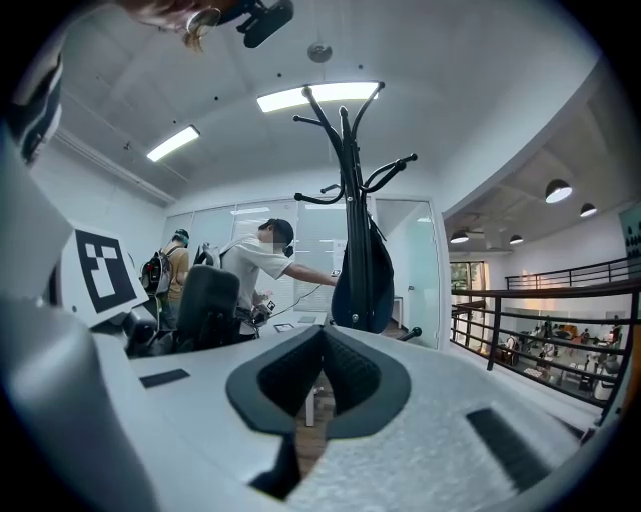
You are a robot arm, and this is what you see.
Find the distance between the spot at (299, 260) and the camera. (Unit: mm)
Its depth is about 2063 millimeters.
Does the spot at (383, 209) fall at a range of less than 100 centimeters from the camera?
no
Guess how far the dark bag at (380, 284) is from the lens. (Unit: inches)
The camera is 13.1 inches from the dark bag at (380, 284).
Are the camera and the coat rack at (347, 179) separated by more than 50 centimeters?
no
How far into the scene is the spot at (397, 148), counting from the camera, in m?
The depth is 2.108 meters.
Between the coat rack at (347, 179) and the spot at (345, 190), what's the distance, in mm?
My estimate is 27 millimeters.
